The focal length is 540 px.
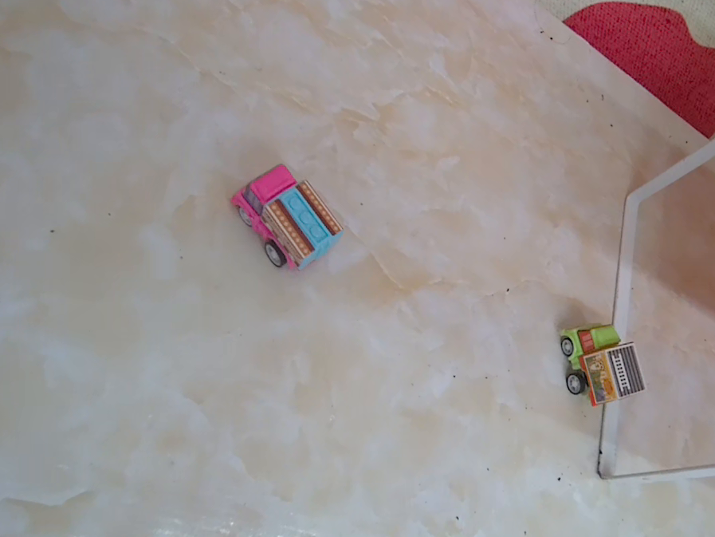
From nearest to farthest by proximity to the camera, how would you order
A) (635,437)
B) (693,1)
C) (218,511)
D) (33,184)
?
(218,511) < (33,184) < (635,437) < (693,1)

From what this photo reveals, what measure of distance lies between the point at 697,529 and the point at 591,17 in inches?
14.85

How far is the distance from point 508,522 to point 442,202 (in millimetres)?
180

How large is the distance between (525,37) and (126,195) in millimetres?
298

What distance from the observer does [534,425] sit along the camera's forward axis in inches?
11.87

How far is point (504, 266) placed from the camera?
1.088 ft

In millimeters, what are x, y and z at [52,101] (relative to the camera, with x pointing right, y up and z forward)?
(-131, 66, 271)

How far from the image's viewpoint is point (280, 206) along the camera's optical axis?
0.842ft

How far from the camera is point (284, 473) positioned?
0.813 feet

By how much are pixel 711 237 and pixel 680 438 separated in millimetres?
174

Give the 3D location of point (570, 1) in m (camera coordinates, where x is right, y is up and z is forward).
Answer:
(0.173, 0.197, 0.433)

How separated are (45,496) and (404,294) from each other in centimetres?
18.1

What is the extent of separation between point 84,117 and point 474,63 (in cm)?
23.8

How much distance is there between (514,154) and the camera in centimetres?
36.5

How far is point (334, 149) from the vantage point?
31.5 cm

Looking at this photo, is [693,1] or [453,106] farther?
[693,1]

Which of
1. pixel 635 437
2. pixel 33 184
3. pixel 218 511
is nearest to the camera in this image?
pixel 218 511

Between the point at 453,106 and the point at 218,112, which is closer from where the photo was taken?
the point at 218,112

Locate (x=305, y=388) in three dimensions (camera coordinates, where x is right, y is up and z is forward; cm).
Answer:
(-2.4, -5.6, 26.5)

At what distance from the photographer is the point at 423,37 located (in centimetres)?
36.8

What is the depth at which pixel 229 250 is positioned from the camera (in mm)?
275

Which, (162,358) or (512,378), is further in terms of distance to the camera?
(512,378)

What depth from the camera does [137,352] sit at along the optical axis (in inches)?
9.69
